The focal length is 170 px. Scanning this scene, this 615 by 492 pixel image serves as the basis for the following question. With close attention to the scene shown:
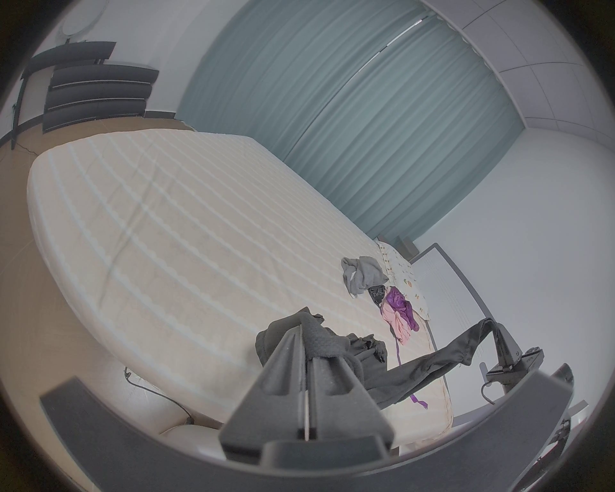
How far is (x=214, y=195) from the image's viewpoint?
1.610ft

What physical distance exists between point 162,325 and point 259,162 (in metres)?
0.981

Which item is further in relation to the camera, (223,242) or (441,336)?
(441,336)

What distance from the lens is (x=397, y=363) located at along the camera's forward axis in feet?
1.743

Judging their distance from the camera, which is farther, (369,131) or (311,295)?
(369,131)

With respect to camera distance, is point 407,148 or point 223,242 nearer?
point 223,242

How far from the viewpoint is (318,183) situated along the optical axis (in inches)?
64.99

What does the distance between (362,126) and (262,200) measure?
4.314 ft

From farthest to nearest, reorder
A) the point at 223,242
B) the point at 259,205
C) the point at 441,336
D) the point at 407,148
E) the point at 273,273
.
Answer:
the point at 407,148 → the point at 441,336 → the point at 259,205 → the point at 273,273 → the point at 223,242

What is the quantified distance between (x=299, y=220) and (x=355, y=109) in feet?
4.276

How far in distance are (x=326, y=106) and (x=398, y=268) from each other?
5.079 feet

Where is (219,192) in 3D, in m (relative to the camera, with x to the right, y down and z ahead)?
(-0.299, -0.180, 0.513)

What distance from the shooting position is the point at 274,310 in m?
0.379

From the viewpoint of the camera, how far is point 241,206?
0.550m

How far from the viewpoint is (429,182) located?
4.641 ft

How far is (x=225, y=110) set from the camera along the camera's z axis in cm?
136.8

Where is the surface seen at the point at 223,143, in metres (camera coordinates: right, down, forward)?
(-0.486, -0.597, 0.811)

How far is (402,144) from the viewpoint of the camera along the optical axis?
129.8cm

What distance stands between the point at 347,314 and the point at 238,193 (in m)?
0.592

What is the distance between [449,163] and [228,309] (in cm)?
211.7

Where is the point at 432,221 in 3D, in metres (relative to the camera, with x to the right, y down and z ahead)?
(1.430, -0.280, 1.605)

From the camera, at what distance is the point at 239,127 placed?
145.9cm

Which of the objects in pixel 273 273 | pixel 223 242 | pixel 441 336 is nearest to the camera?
pixel 223 242
